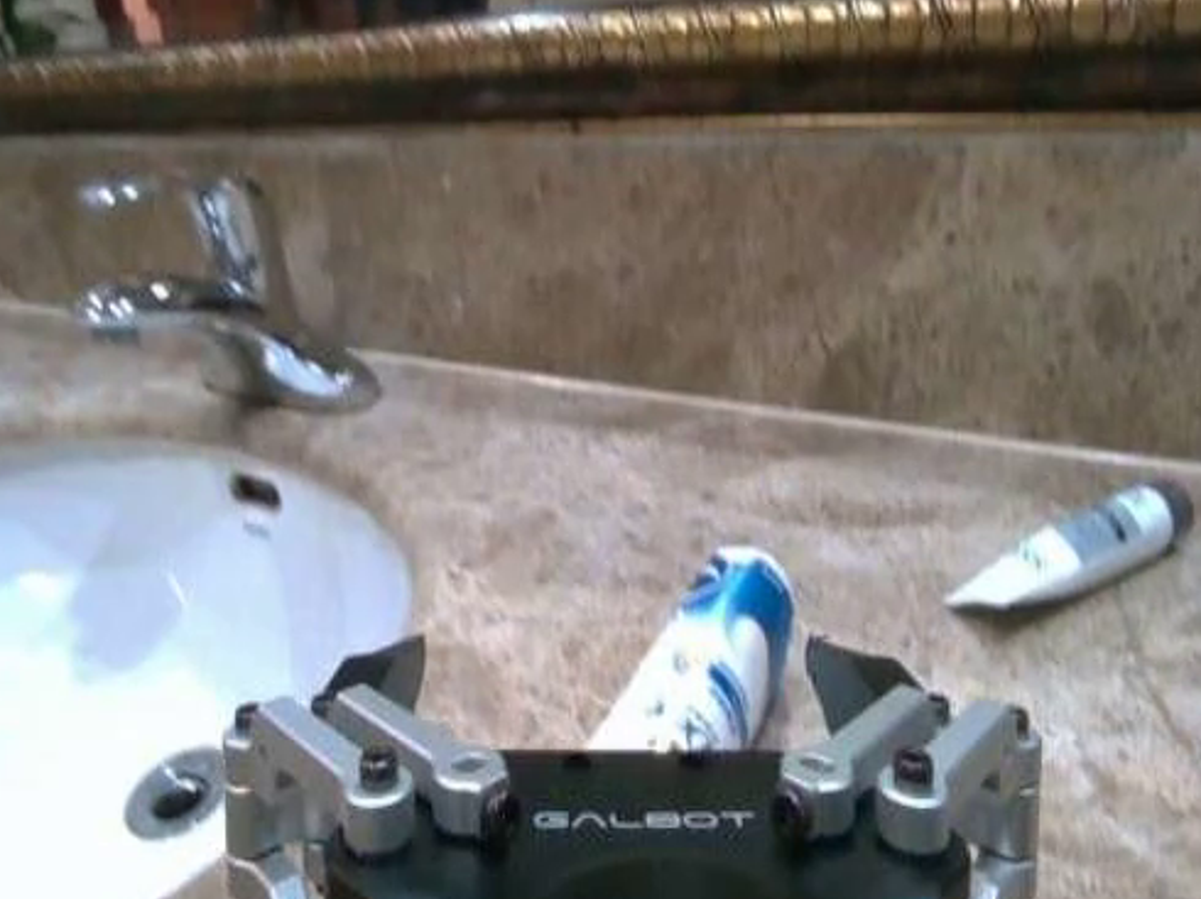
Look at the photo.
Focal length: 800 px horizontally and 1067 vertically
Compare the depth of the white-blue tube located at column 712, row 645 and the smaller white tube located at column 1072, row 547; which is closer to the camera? The white-blue tube.
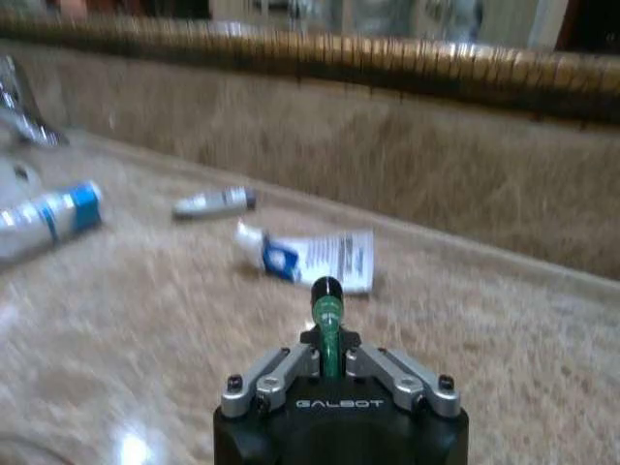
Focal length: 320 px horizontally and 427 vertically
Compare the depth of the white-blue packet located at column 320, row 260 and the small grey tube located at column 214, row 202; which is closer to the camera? The white-blue packet.
